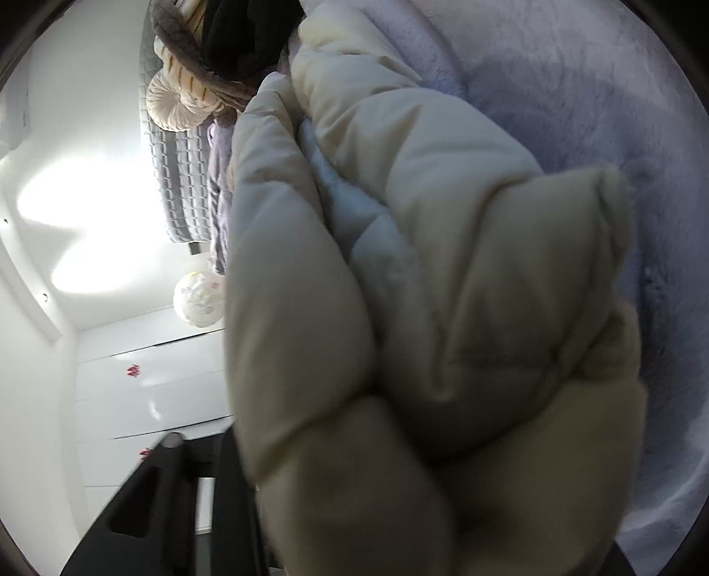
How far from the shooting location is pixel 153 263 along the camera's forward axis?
165.9cm

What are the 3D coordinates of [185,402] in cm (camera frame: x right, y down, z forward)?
(-117.6, 70.3, 160.8)

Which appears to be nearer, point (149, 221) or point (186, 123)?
point (186, 123)

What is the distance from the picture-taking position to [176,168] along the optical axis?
1062 millimetres

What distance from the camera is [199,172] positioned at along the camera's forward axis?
1.10 m

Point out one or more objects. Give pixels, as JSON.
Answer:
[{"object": "jacket", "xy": [443, 310]}]

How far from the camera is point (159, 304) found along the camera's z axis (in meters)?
1.94

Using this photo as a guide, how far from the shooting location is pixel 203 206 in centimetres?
124.8

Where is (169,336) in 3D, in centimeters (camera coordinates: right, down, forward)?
(-145.1, 26.6, 184.5)

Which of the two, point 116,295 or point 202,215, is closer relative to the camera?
point 202,215

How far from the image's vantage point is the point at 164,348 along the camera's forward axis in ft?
5.84

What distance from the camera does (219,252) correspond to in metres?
1.20

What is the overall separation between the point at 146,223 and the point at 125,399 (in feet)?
4.31

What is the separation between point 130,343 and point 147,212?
1.10m

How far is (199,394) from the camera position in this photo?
65.85 inches

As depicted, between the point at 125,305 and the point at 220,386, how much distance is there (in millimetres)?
1145

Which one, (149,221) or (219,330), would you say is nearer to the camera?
(149,221)

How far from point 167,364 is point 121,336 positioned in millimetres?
582
